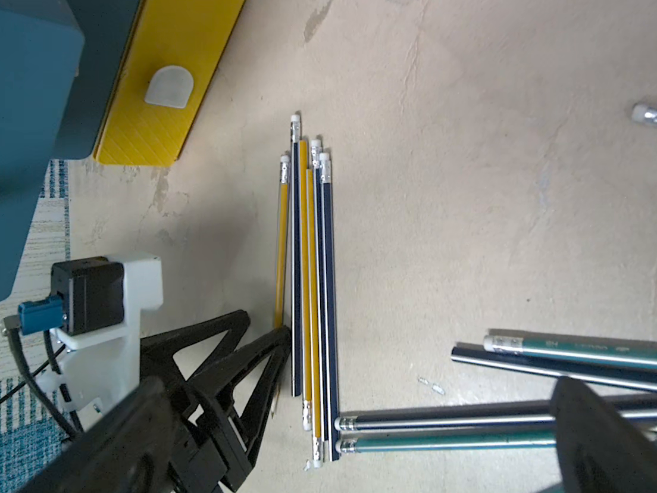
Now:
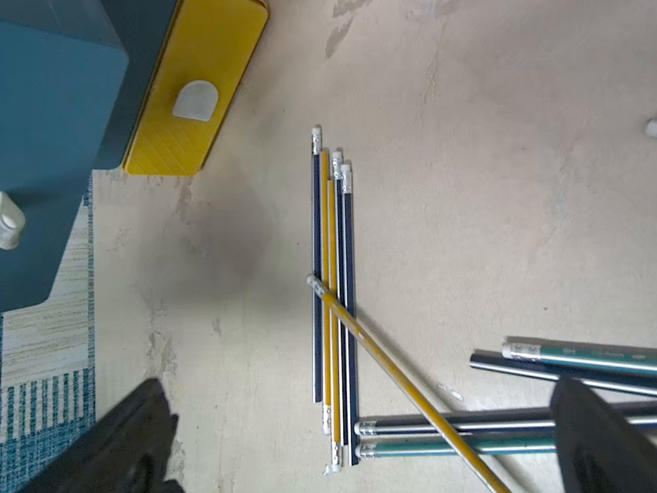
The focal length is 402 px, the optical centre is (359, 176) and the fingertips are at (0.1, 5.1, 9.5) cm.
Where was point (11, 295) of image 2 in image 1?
out of view
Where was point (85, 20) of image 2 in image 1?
out of view
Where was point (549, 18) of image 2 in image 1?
out of view
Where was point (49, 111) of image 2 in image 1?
out of view
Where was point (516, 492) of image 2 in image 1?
[498, 487]
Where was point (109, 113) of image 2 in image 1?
[65, 97]
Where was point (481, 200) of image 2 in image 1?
[463, 189]
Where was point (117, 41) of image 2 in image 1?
[71, 19]
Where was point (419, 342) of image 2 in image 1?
[400, 335]
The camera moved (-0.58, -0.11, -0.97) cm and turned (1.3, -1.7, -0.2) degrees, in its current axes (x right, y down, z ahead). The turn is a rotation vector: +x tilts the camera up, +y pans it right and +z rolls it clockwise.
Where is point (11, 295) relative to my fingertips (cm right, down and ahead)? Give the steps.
Match in image 1: out of view, so can't triangulate
Depth ≈ 23.9 cm
Right of the camera ≈ -20.7 cm
Down from the camera ≈ 6.6 cm
Offset = (right, down, depth) − fingertips = (-20.7, 6.6, 23.9) − (0.1, 5.1, 9.5) = (-20.8, 1.5, 14.4) cm
Would closing now pinch that exact spot? no
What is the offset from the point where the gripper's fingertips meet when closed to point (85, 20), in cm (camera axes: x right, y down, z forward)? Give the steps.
Match in image 1: out of view, so can't triangulate
Depth ≈ 18.1 cm
Right of the camera ≈ -12.4 cm
Down from the camera ≈ -6.5 cm
Offset = (right, down, depth) − fingertips = (-12.4, -6.5, 18.1) − (0.1, 5.1, 9.5) = (-12.5, -11.6, 8.6) cm
Would closing now pinch that exact spot? no
